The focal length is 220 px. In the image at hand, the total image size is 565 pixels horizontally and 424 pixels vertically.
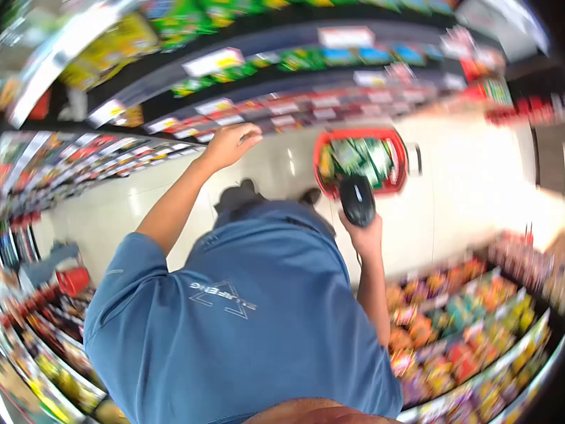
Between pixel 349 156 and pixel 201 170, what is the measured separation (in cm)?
74.2

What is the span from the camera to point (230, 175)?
1.287 metres

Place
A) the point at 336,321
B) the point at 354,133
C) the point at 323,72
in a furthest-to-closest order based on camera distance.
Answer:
the point at 354,133 → the point at 323,72 → the point at 336,321

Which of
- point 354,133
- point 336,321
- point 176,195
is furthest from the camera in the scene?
point 354,133

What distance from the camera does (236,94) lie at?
604mm

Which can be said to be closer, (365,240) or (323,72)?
(365,240)

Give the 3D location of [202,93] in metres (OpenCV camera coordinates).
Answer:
(-0.239, -0.367, 0.567)

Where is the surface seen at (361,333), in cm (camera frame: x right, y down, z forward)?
(10.8, 16.0, 24.1)

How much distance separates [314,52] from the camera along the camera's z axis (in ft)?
1.485

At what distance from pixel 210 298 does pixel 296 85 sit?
668mm

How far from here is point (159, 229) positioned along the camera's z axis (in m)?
0.359

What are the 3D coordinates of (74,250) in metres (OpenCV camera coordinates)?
(-2.122, 0.426, 1.430)

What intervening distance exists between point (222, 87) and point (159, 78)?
254 mm

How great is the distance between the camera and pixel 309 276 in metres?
0.304

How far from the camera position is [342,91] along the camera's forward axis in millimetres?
670

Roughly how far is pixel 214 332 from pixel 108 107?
0.521 meters

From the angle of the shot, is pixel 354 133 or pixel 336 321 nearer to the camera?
pixel 336 321

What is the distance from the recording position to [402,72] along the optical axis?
45.7cm

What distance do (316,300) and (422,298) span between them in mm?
1208

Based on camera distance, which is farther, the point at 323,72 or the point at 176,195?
the point at 323,72

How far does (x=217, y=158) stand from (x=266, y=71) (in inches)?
13.15

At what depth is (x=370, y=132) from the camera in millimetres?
907

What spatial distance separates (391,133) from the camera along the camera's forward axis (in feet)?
2.972
